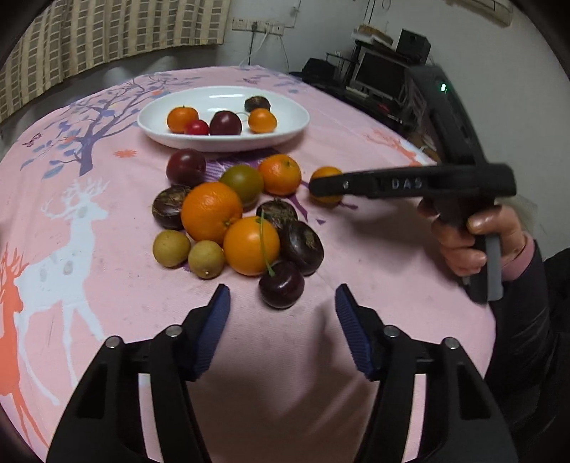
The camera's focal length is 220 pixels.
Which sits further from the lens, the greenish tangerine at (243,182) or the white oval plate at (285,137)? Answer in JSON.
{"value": "white oval plate"}
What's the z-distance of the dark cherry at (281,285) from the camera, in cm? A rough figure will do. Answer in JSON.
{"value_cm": 13}
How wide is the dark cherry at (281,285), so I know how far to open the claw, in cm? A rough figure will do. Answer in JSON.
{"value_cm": 3}
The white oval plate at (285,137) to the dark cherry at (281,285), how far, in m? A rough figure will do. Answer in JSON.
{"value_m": 0.18}
